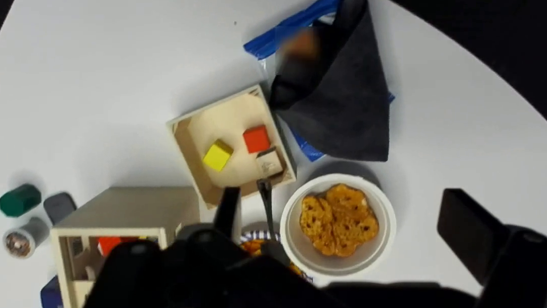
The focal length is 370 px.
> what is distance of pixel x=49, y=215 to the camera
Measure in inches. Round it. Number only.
23
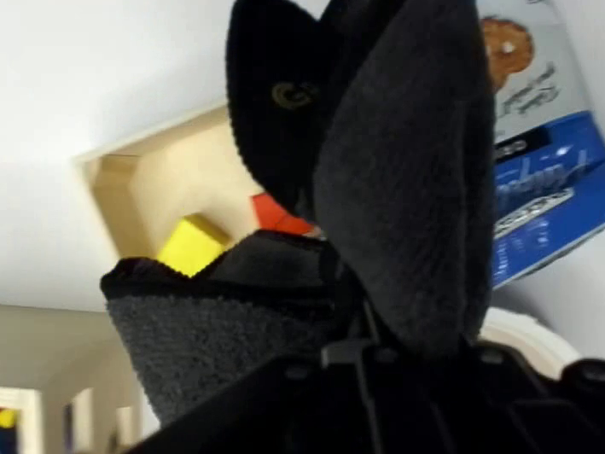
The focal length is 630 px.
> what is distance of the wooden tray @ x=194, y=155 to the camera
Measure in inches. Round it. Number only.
16
